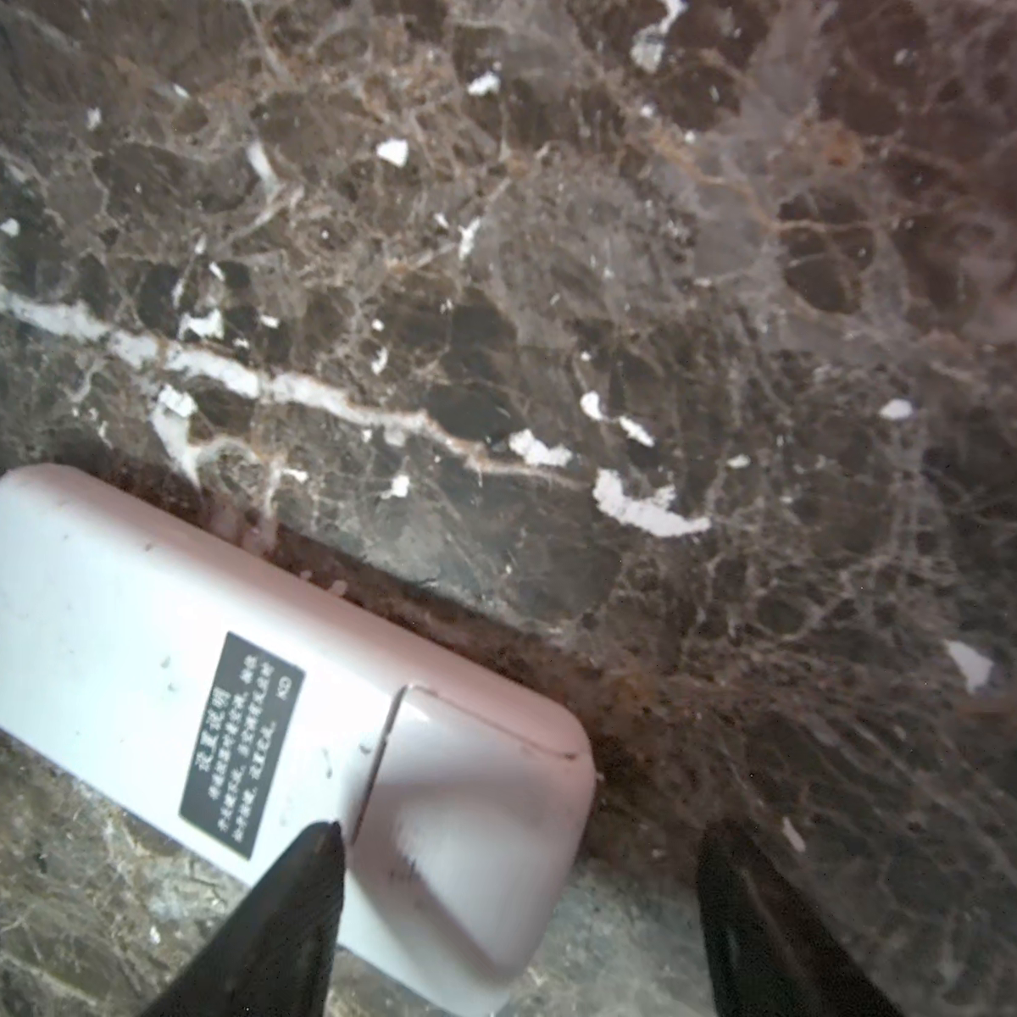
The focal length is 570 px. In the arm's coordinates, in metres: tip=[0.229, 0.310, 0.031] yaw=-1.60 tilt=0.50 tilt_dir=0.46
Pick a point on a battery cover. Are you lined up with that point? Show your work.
Battery cover: pixel (475, 793)
Going straight down, the gripper lands at: (510, 854)
Offset right in the picture ≈ -0.005 m
Offset up in the picture ≈ 0.010 m
Picture right, in the arm's axes = (cos(yaw), sin(yaw)) = (cos(-1.60), sin(-1.60)) = (-0.029, -1.000)
Picture up, in the arm's axes = (-sin(yaw), cos(yaw)) = (1.000, -0.029)
Move = offset right × picture right + offset up × picture up = -0.005 × (-0.029, -1.000) + 0.010 × (1.000, -0.029) = (0.010, 0.005) m
Goal = tip + move = (0.229, 0.310) + (0.010, 0.005) = (0.239, 0.315) m
Length of the move = √(0.010² + 0.005²) = 0.011 m
Lined up (within 0.02 m)? 0.011 < 0.02, so yes
